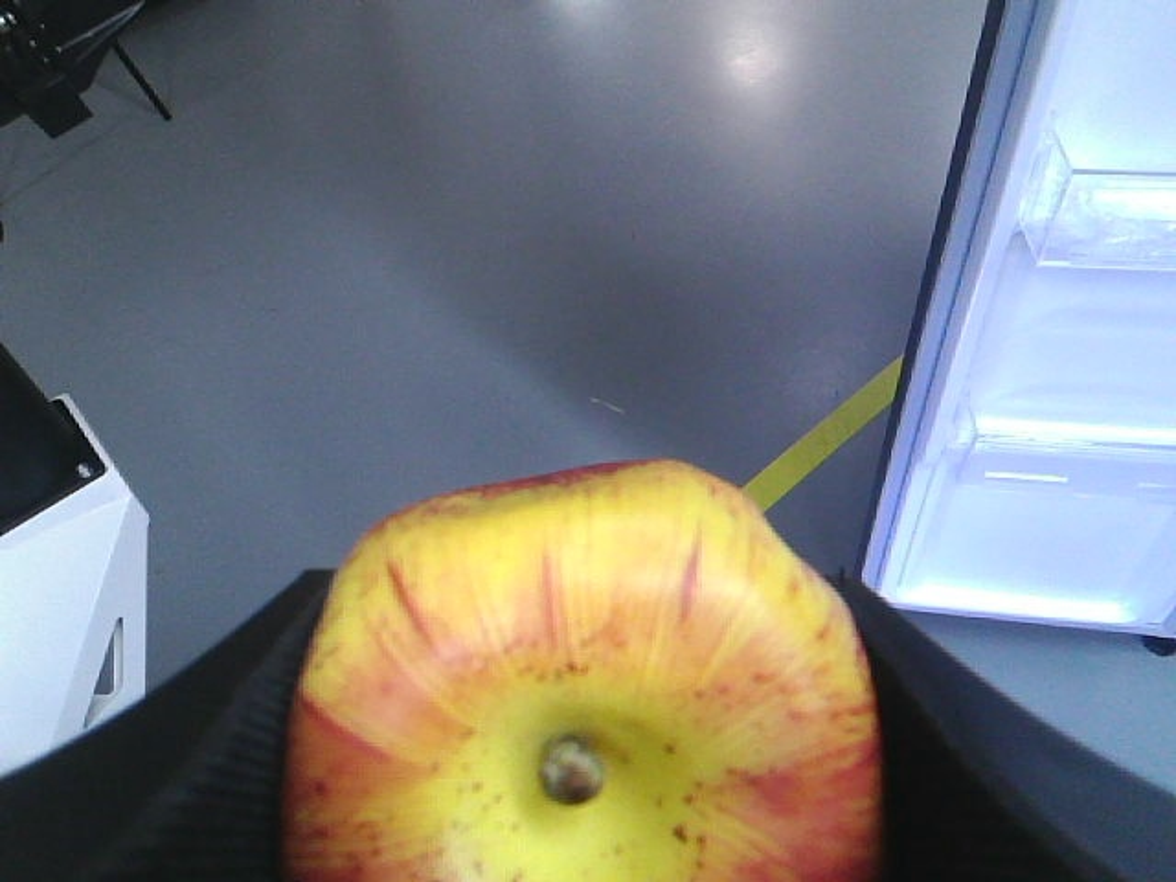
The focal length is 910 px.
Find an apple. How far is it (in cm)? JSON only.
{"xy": [577, 675], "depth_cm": 8.8}
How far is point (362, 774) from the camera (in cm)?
8.5
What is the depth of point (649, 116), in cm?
220.3
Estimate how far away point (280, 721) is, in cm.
8.7
